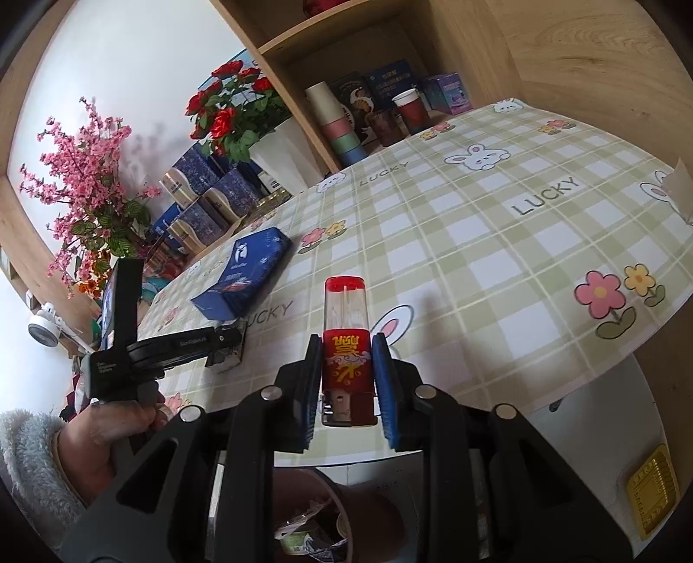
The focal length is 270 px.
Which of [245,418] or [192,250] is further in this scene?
[192,250]

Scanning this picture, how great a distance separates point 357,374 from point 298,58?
89.5 cm

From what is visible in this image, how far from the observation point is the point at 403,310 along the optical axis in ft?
0.685

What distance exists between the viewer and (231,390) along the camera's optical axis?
0.241 metres

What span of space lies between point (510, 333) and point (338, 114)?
602 millimetres

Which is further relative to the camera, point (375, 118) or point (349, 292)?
point (375, 118)

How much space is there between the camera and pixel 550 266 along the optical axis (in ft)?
0.515

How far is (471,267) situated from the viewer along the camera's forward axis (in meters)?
0.200

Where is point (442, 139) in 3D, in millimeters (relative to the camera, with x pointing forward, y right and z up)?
(426, 177, 256)

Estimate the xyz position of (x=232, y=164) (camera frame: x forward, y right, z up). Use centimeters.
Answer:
(82.1, -40.5, 40.0)

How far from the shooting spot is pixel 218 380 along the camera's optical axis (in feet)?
0.863

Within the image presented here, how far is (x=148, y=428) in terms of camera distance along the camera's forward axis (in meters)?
0.149

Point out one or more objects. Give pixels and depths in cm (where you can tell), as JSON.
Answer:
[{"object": "red lighter", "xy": [347, 347], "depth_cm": 11.3}, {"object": "white wall", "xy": [130, 56]}]

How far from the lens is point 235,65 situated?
0.444 m

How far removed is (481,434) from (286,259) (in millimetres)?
355

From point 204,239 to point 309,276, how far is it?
2.542 feet

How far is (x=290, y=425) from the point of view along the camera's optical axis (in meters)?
0.069

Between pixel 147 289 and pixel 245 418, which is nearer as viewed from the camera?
pixel 245 418
